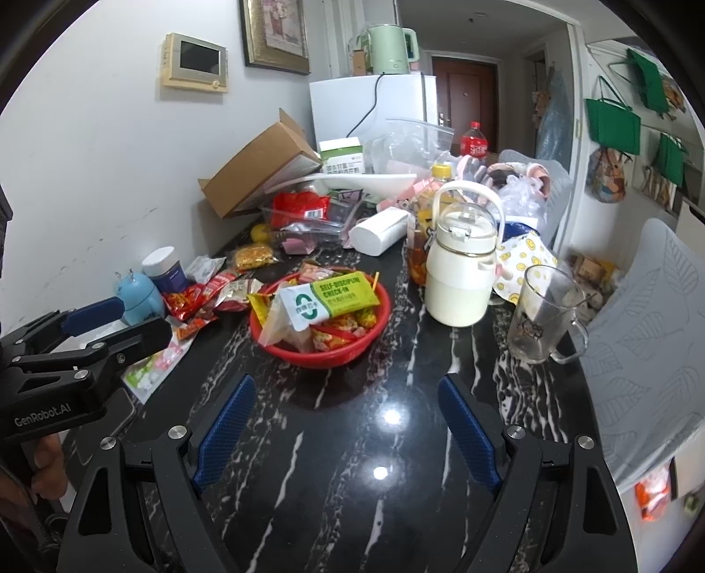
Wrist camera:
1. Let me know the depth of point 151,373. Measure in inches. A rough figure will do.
Looks like 13 inches.
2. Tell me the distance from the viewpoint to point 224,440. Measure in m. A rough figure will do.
0.08 metres from the camera.
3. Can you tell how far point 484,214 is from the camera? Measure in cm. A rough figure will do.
That's 29 centimetres.
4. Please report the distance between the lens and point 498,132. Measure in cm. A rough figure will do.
Around 266 centimetres.
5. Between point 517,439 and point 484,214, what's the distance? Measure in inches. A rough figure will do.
11 inches or so.
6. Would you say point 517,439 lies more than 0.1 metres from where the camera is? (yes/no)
No.
